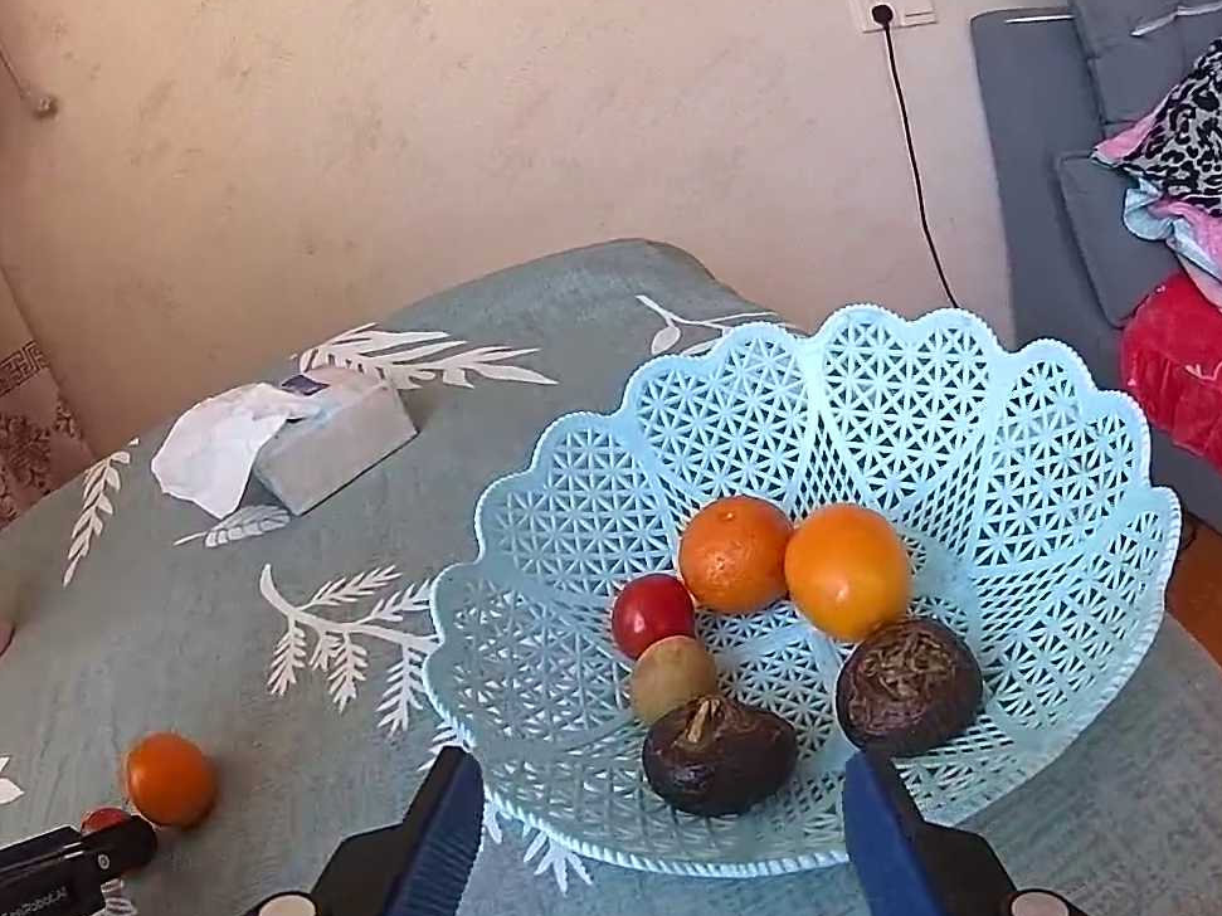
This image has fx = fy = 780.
**Based on the photo, is the dark fruit at x=716, y=758 too wide to grip with fingers that open to 0.02 meters? (Y/N)**
Y.

**Determine if the light blue lattice basket at x=1011, y=474 sits right or left of the tomato at x=653, y=610 in the picture.**
Right.

**Going by the photo, to move the dark fruit at x=716, y=758 to where the light blue lattice basket at x=1011, y=474 is, would you go right or left?**
Right.

